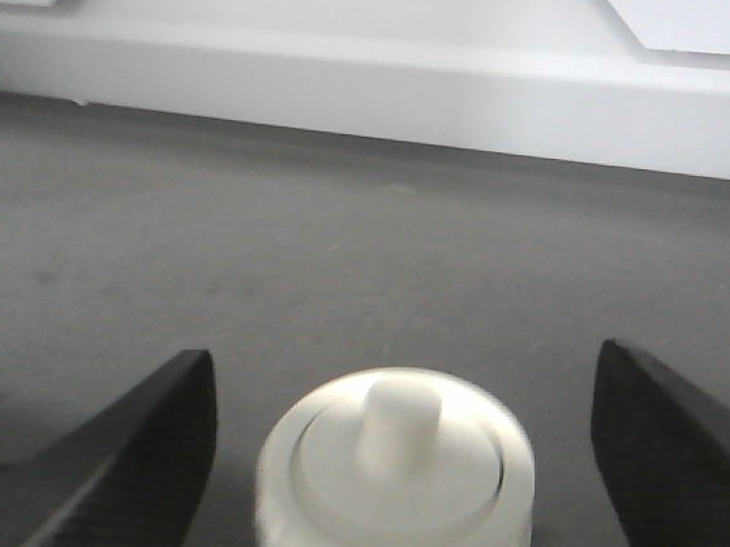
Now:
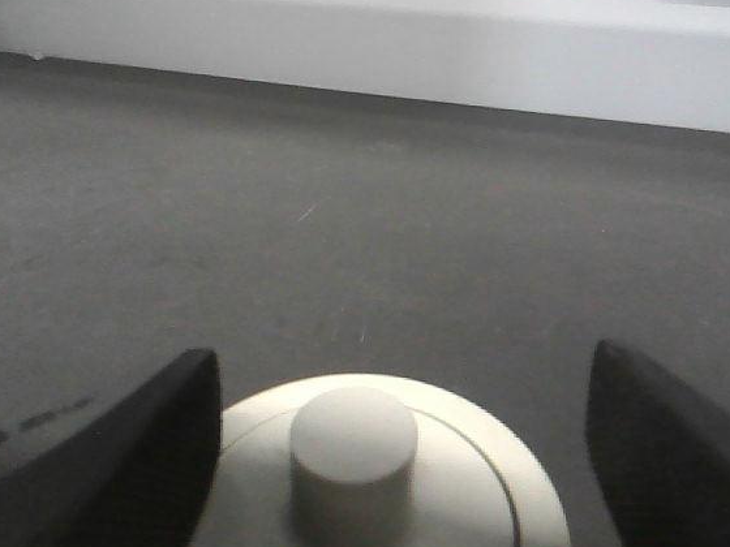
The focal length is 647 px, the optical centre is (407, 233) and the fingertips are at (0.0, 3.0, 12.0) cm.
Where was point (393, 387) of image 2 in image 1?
[421, 380]
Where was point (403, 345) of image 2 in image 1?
[419, 358]
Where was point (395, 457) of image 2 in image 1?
[429, 411]
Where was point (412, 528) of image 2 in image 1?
[437, 458]
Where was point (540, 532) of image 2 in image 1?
[516, 471]
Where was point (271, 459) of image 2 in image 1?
[348, 419]
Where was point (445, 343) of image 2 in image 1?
[453, 357]
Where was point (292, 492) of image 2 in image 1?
[361, 437]
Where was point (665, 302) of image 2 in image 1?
[634, 324]
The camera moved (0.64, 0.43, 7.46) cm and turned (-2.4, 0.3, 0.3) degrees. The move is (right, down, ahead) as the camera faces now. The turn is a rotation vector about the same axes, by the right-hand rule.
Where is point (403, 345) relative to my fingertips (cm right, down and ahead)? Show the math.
Same point in image 1: (419, 358)
Lens distortion: small
With the camera's turn undone = (419, 358) rotated by (2.4, -0.3, -0.3) degrees = (416, 330)
Shift in y = 330 - 345 = -15 px
Pixels from centre = 330 - 233 = 97 px
Depth = (focal length · move down - pixels from centre · move ahead) / shift = (647 · 0.43 - 97 · 7.46) / (-15) = (278.21 - 723.62) / (-15) = -445.41 / (-15) = 29.7 cm
Right of the camera = (x - centre x) · depth / focal length = (403 - 407) · 29.7 / 647 = -0.2 cm
Down from the camera = (y - centre y) · depth / focal length = (345 - 233) · 29.7 / 647 = 5.1 cm
Offset = (right, down, depth) - fingertips = (-0.2, 5.1, 29.7) - (0.0, 3.0, 12.0) = (-0.2, 2.1, 17.7) cm
Between the fingers? no
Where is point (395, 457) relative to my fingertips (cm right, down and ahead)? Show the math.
Same point in image 1: (429, 411)
Lens distortion: small
With the camera's turn undone = (429, 411) rotated by (2.4, -0.3, -0.3) degrees = (426, 382)
Shift in y = 382 - 457 = -75 px
Pixels from centre = 382 - 233 = 149 px
Depth = (focal length · move down - pixels from centre · move ahead) / shift = (647 · 0.43 - 149 · 7.46) / (-75) = (278.21 - 1111.54) / (-75) = -833.33 / (-75) = 11.1 cm
Right of the camera = (x - centre x) · depth / focal length = (395 - 407) · 11.1 / 647 = -0.2 cm
Down from the camera = (y - centre y) · depth / focal length = (457 - 233) · 11.1 / 647 = 3.8 cm
Offset = (right, down, depth) - fingertips = (-0.2, 3.8, 11.1) - (0.0, 3.0, 12.0) = (-0.2, 0.8, -0.9) cm
Between the fingers? yes
